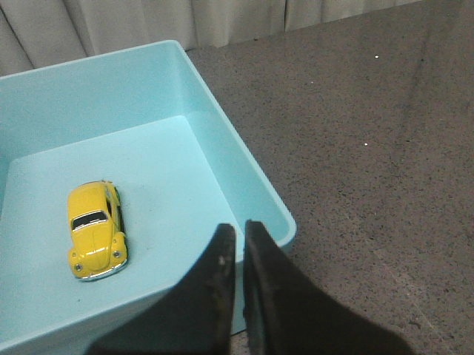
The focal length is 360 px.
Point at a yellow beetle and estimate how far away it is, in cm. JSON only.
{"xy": [95, 240], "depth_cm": 30.6}
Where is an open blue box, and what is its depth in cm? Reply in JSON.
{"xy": [244, 189], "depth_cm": 28.9}
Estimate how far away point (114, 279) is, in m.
0.313
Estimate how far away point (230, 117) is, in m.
0.489
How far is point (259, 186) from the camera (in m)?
0.248
